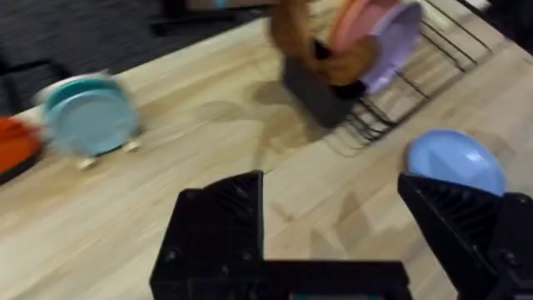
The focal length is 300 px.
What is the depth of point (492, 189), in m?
0.540
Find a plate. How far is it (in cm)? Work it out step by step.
Position in the image: (454, 158)
Endpoints: (408, 145), (503, 169)
Span in the image = √((503 - 408)² + (169 - 145)²) = 98 px
Real span ≈ 17.8 cm
Distance from the camera = focal length × real span / span in the image = 300 × 17.8 / 98 = 54.5 cm
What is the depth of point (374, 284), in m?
0.098
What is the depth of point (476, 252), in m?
0.122
